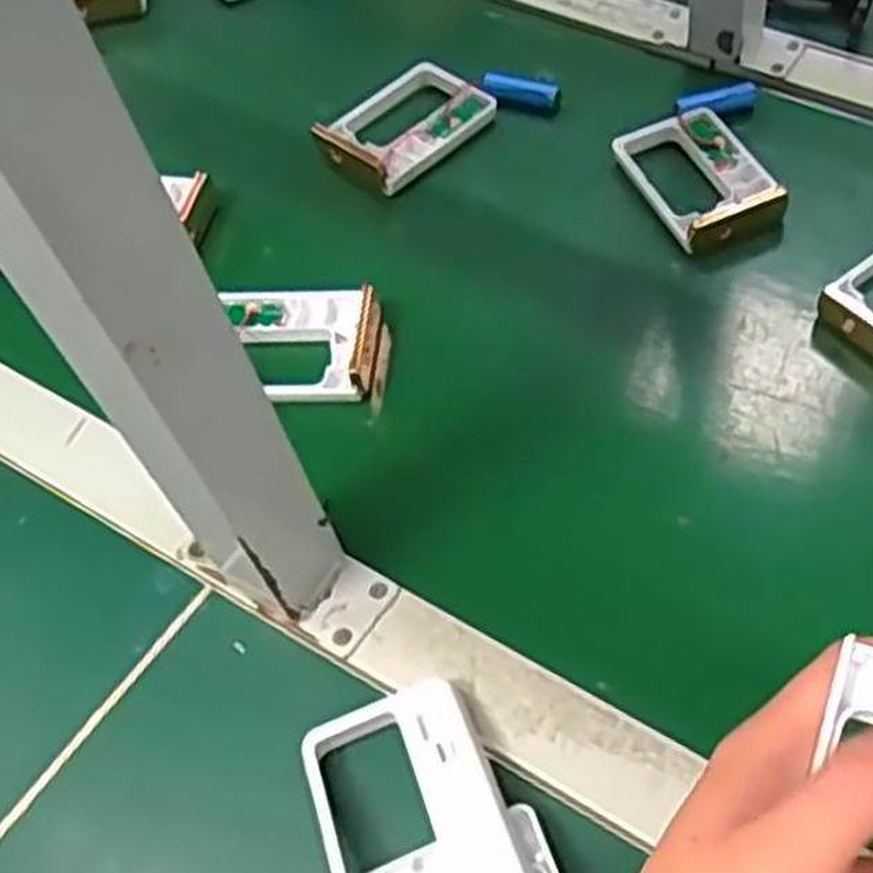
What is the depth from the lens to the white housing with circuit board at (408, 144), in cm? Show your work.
Edges: (338, 164), (458, 77)
True span across the view ~ 9.1 cm
Span in pixels = sqrt((458 - 338)**2 + (164 - 77)**2) = 148 px
Focal length ~ 1030 px
Distance = focal length * true span / span in pixels = 1030 * 9.1 / 148 = 63.3 cm
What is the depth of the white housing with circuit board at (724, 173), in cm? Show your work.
Edges: (658, 121), (747, 236)
True span across the view ~ 8.4 cm
Span in pixels = sqrt((747 - 658)**2 + (236 - 121)**2) = 145 px
Distance = focal length * true span / span in pixels = 1030 * 8.4 / 145 = 59.7 cm
